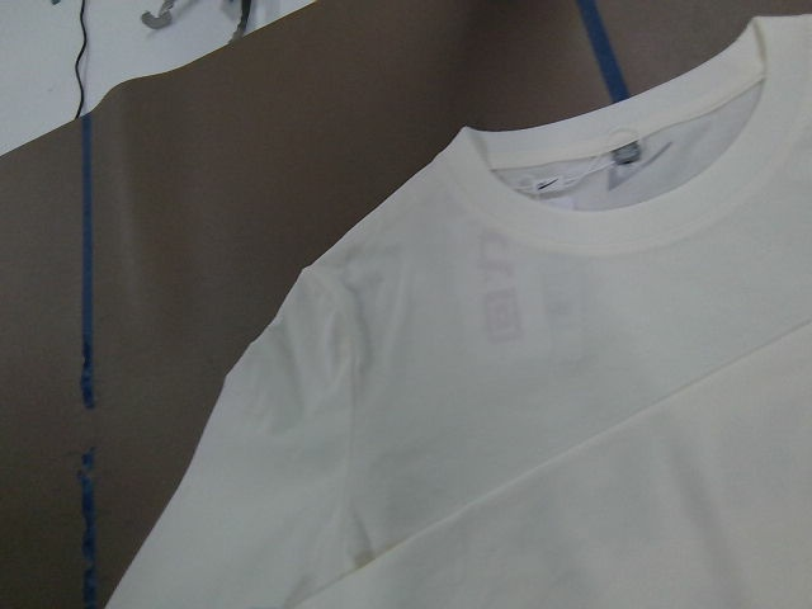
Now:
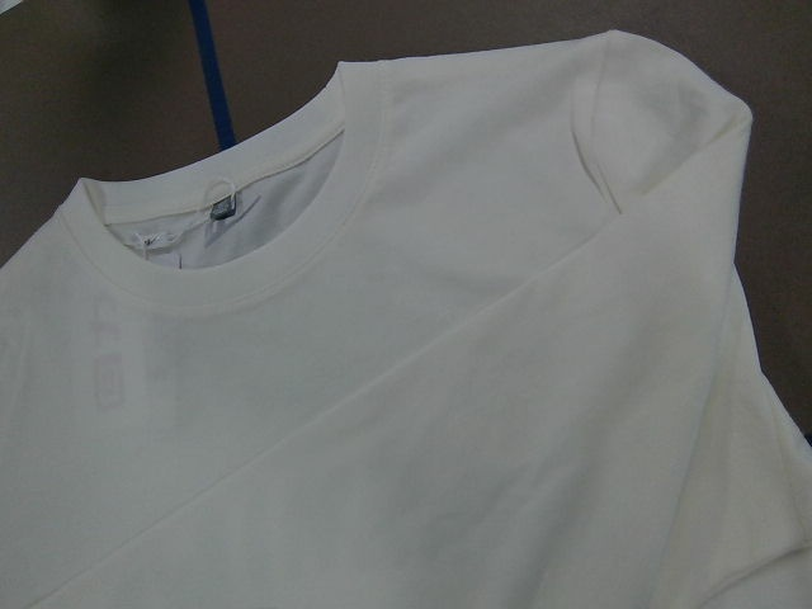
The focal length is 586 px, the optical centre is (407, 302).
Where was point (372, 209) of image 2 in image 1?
[805, 155]
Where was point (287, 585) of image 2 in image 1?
[735, 516]
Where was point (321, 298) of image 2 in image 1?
[751, 239]
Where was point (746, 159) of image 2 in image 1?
out of view
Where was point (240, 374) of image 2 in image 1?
[659, 310]
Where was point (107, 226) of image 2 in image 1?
[491, 171]
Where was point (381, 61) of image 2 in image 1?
[801, 16]
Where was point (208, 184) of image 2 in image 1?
[606, 132]
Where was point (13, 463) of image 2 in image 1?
[399, 388]
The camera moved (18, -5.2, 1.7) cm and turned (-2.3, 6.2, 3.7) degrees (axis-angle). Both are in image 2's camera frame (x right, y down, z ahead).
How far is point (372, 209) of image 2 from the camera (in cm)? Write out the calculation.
Same point in image 1: (805, 155)
Lens distortion: small
Corrected for the turn = (805, 155) rotated by (2.3, -6.2, -3.7) degrees = (712, 118)
Parallax in x = 712 - 372 = 340 px
Pixels from centre = 712 - 407 = 305 px
Depth = (focal length * move right - pixels from centre * move ahead) / parallax = (586 * 18 - 305 * 1.7) / 340 = (10548 - 518.5) / 340 = 10029.5 / 340 = 29.5 cm
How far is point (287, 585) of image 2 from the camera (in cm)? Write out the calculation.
Same point in image 1: (735, 516)
Lens distortion: small
Corrected for the turn = (735, 516) rotated by (2.3, -6.2, -3.7) degrees = (664, 461)
Parallax in x = 664 - 287 = 377 px
Pixels from centre = 664 - 407 = 257 px
Depth = (focal length * move right - pixels from centre * move ahead) / parallax = (586 * 18 - 257 * 1.7) / 377 = (10548 - 436.9) / 377 = 10111.1 / 377 = 26.8 cm
